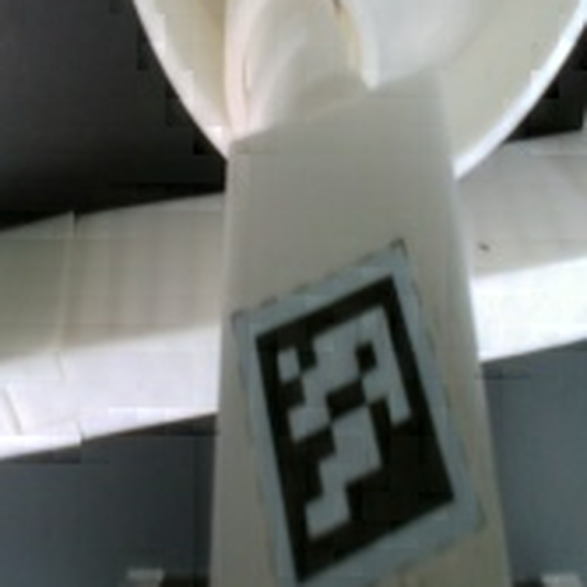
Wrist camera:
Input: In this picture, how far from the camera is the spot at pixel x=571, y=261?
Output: 0.148 m
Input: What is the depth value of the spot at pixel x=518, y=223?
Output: 0.154 m
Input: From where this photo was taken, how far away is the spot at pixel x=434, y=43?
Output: 0.148 m
